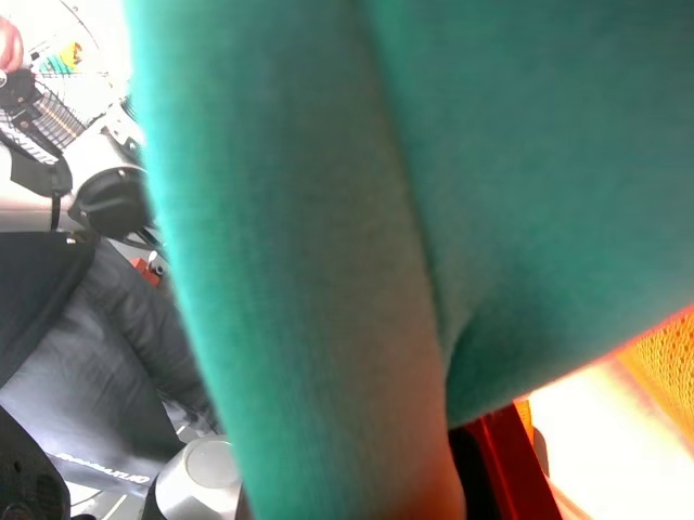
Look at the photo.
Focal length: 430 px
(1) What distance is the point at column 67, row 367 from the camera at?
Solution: As far as I can tell, the point at column 67, row 367 is 58.4cm from the camera.
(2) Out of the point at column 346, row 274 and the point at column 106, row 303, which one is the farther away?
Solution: As for the point at column 346, row 274 and the point at column 106, row 303, the farther away is the point at column 106, row 303.
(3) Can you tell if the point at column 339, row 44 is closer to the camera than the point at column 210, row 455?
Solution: yes
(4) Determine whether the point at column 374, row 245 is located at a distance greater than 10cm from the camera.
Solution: no
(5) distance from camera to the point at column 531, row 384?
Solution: In this image, the depth of the point at column 531, row 384 is roughly 6.5cm.
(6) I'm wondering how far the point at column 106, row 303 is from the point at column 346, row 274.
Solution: The distance separating the point at column 346, row 274 and the point at column 106, row 303 is roughly 72.0cm.
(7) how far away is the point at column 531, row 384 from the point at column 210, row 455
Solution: The distance of the point at column 210, row 455 from the point at column 531, row 384 is about 37.1cm.
